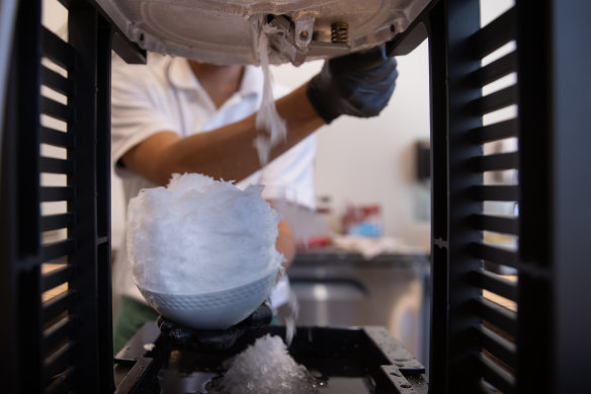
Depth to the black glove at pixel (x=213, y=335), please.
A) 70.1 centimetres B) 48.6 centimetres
B) 48.6 centimetres
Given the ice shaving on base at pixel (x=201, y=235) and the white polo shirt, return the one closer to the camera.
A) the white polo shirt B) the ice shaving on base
B) the ice shaving on base
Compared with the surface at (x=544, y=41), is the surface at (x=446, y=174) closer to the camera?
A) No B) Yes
A) No
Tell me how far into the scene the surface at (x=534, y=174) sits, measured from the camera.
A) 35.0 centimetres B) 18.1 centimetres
A) 35.0 centimetres
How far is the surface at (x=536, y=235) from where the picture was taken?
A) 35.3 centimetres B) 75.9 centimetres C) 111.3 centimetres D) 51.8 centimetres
A) 35.3 centimetres
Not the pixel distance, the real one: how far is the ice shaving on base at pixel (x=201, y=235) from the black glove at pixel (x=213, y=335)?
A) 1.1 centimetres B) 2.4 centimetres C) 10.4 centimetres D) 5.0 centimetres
C) 10.4 centimetres
